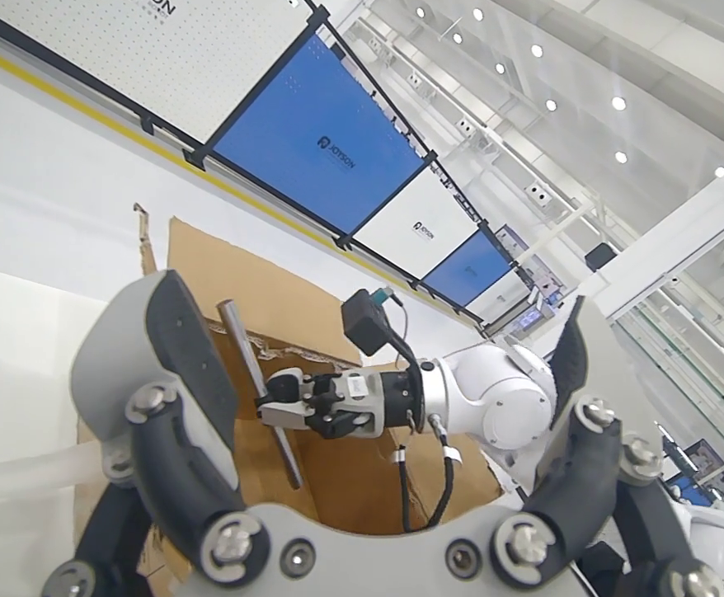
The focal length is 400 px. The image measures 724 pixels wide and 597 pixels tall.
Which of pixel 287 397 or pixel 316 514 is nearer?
pixel 287 397

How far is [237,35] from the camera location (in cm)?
202.0

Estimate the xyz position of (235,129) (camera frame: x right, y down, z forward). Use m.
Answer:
(-0.784, -1.046, 2.413)

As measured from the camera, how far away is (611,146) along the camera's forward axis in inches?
300.05

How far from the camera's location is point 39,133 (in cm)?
158.0

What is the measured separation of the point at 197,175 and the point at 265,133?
0.506 metres

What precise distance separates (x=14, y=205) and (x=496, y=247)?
460.6 cm

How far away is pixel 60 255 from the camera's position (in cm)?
133.0

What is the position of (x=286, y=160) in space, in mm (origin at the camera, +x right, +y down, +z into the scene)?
(-524, -966, 2728)

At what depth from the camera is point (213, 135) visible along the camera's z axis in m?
2.391

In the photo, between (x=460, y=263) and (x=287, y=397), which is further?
(x=460, y=263)

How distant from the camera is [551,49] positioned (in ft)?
24.936

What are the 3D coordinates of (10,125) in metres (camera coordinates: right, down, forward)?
(-1.366, -0.666, 1.481)

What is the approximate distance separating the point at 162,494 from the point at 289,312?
438 mm

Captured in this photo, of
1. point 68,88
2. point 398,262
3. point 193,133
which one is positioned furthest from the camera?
point 398,262

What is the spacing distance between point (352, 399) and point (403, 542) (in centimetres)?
31.5

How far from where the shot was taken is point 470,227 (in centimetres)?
428.3

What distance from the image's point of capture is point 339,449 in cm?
56.9

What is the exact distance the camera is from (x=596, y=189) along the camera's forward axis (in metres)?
7.722

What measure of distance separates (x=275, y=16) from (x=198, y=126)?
2.485 ft

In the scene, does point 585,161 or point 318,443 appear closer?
point 318,443

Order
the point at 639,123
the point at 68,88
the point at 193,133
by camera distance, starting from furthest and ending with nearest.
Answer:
the point at 639,123 > the point at 193,133 > the point at 68,88

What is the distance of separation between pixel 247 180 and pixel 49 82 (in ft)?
3.856
